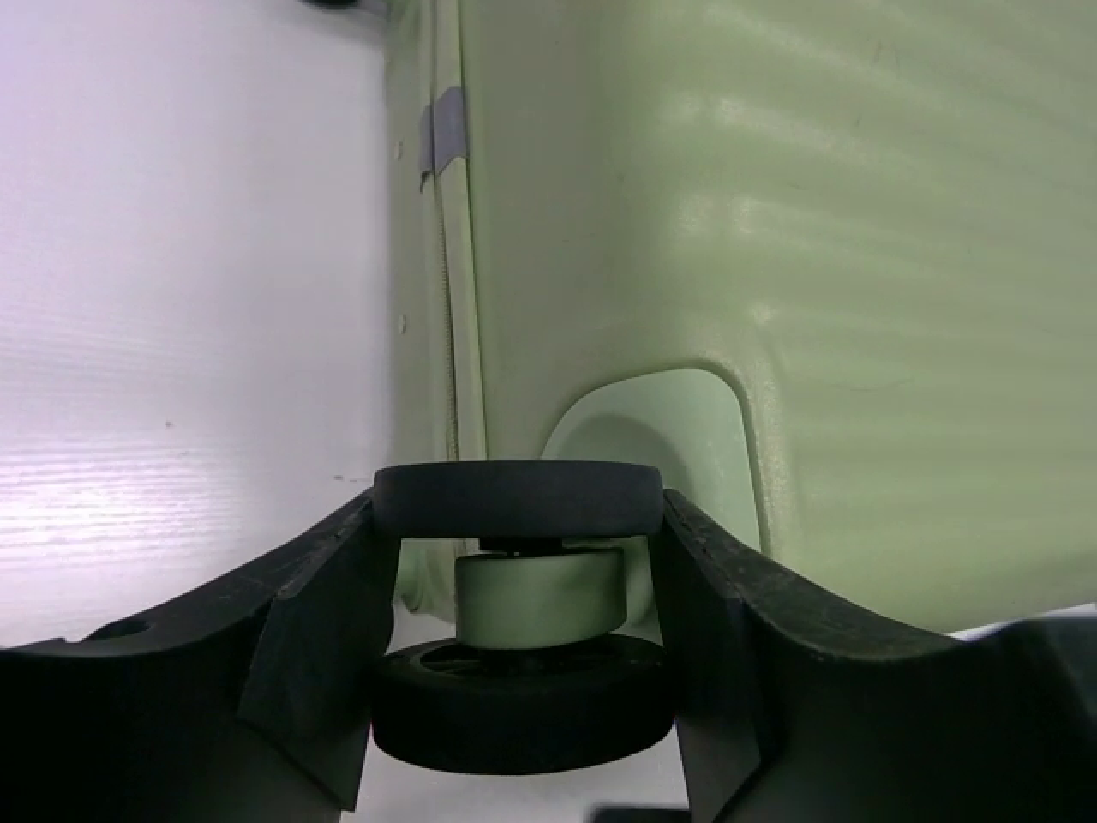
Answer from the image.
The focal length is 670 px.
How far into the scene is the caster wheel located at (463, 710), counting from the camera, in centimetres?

roughly 9.7 cm

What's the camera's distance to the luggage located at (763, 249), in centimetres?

roughly 19.2 cm

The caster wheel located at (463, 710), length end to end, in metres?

roughly 0.048 m

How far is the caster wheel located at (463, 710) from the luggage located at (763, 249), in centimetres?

roughly 15.1 cm

